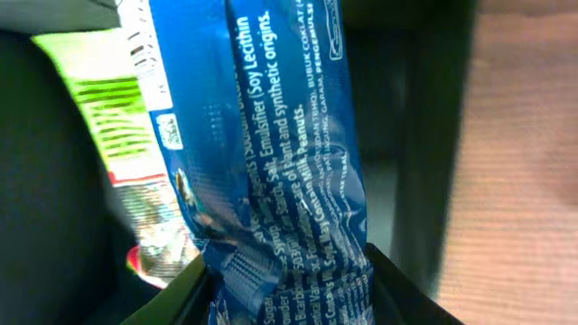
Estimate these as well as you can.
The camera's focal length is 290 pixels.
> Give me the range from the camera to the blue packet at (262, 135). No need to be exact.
Approximately 6 centimetres.
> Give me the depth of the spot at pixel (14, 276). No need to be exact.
About 14 centimetres.
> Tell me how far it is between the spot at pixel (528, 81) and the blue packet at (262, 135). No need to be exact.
Roughly 15 centimetres.
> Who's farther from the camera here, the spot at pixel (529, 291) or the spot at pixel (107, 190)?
The spot at pixel (107, 190) lies farther out.
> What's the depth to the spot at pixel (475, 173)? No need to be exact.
Depth: 16 centimetres.
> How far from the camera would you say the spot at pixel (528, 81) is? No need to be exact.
It's 14 centimetres away.
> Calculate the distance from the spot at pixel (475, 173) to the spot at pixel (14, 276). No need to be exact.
My estimate is 24 centimetres.
